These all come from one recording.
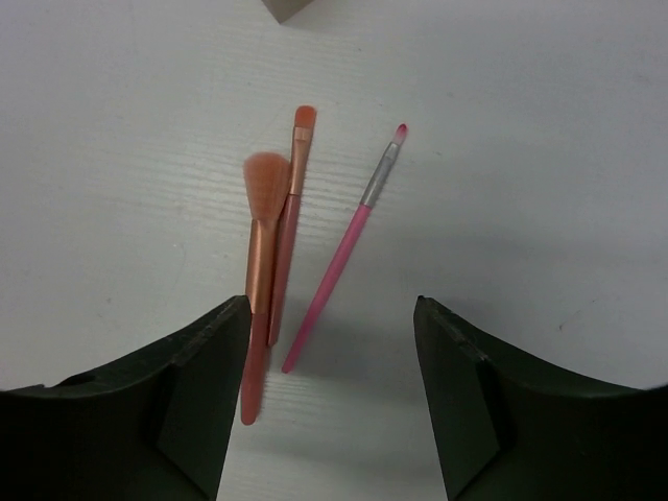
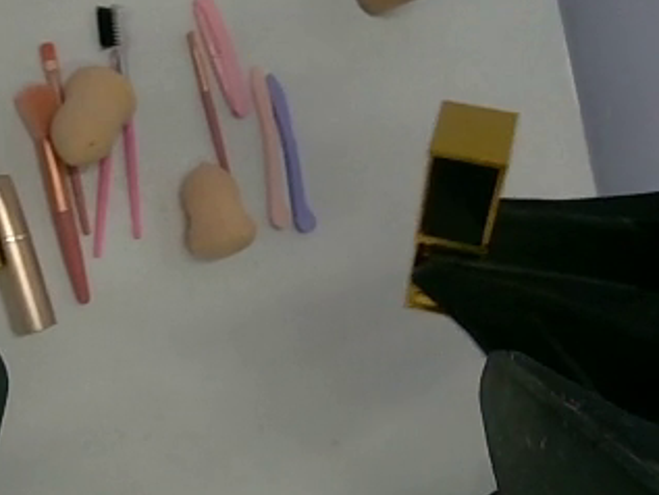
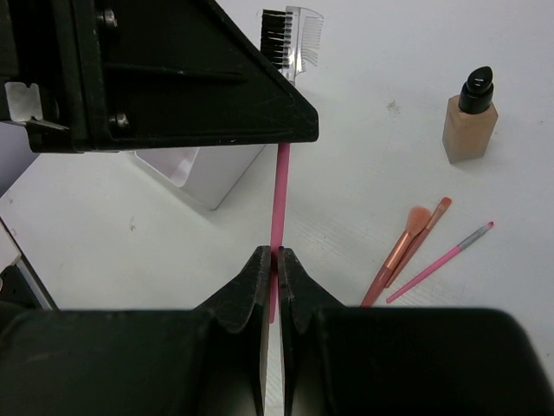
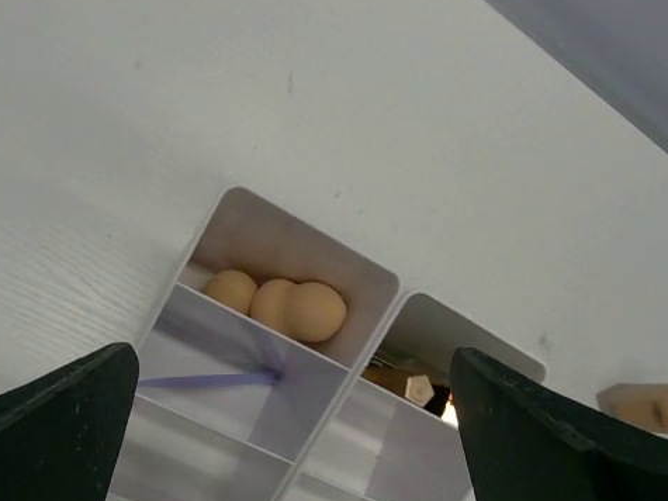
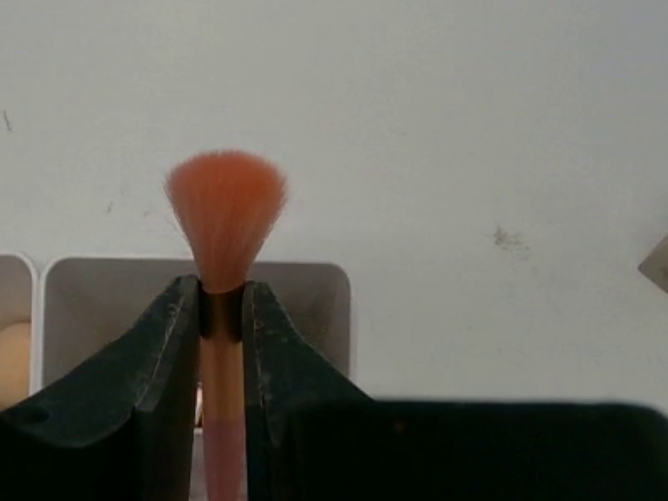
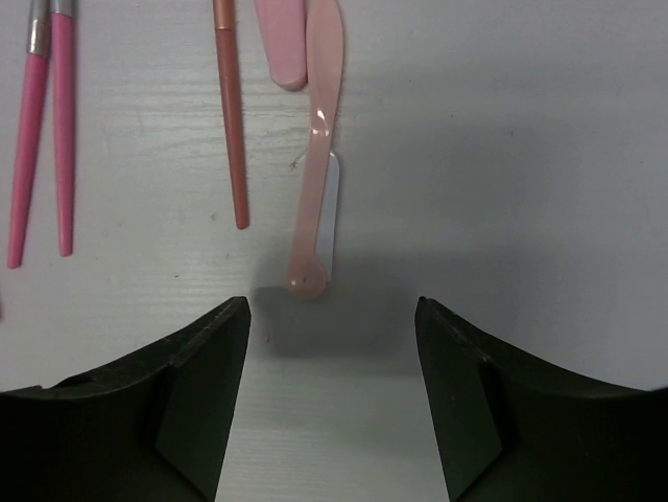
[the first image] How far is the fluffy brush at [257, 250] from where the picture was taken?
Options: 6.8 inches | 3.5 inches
6.8 inches
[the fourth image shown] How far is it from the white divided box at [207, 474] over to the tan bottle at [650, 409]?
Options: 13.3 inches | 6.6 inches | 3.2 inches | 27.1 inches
13.3 inches
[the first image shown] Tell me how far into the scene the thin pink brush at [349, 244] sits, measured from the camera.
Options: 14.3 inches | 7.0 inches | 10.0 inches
7.0 inches
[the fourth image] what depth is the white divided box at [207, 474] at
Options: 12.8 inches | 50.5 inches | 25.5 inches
12.8 inches
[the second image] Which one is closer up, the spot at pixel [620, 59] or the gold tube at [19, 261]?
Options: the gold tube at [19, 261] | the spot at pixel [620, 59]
the gold tube at [19, 261]
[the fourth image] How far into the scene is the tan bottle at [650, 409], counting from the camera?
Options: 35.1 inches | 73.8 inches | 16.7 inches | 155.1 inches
16.7 inches
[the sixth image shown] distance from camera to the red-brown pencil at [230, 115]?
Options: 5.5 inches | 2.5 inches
5.5 inches
